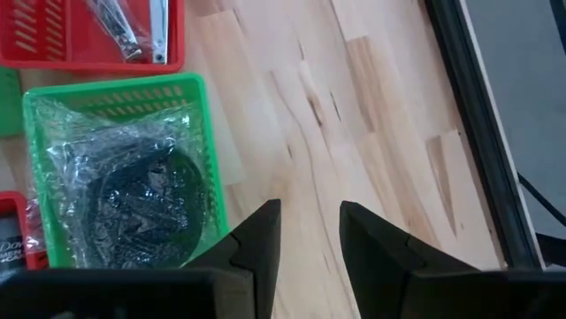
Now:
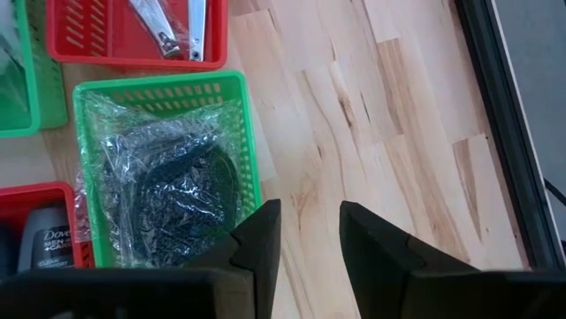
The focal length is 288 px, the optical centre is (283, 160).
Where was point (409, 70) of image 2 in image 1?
[378, 67]
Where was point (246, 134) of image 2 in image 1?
[207, 137]
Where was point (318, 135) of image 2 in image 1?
[288, 135]
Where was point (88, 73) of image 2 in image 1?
[46, 78]
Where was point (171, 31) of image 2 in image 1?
[132, 34]
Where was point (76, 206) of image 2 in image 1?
[28, 215]
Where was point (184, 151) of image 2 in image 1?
[139, 157]
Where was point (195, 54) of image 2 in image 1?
[159, 57]
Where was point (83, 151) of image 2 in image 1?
[34, 159]
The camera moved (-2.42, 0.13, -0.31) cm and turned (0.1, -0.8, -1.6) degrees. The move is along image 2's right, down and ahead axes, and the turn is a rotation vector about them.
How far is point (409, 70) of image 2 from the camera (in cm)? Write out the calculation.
Match in image 1: (378, 67)
Lens distortion: small
Without the rotation = (378, 67) rotated by (-0.1, 0.8, 1.6) degrees = (385, 70)
Disparity in x = 385 - 409 = -24 px
Pixels from centre = 385 - 283 = 102 px
Depth = (focal length * move right - pixels from centre * move ahead) / disparity = (288 * (-2.42) - 102 * (-0.31)) / (-24) = (-696.96 - (-31.62)) / (-24) = -665.34 / (-24) = 27.7 cm
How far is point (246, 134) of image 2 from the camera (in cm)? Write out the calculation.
Match in image 1: (207, 137)
Lens distortion: small
Without the rotation = (207, 137) rotated by (-0.1, 0.8, 1.6) degrees = (212, 136)
Disparity in x = 212 - 246 = -34 px
Pixels from centre = 212 - 283 = -71 px
Depth = (focal length * move right - pixels from centre * move ahead) / disparity = (288 * (-2.42) - (-71) * (-0.31)) / (-34) = (-696.96 - 22.01) / (-34) = -718.97 / (-34) = 21.1 cm
